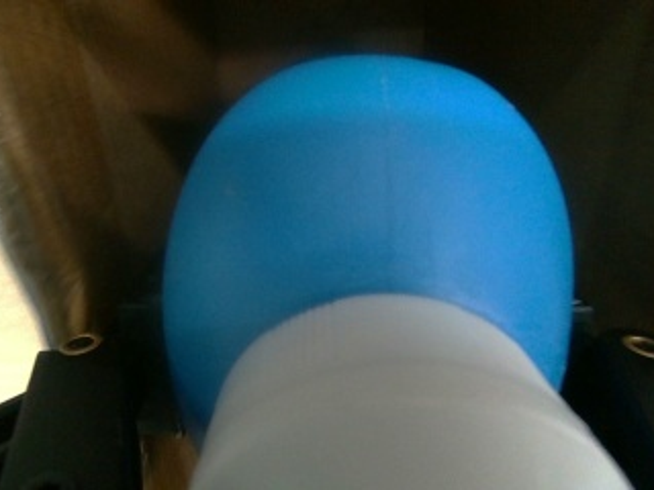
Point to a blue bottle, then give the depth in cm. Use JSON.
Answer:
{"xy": [372, 219], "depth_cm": 7.6}

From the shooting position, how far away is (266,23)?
19.1 cm

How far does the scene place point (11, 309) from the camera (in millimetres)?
264

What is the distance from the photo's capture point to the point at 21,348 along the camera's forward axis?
0.908ft

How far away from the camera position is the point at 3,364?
28.2 centimetres
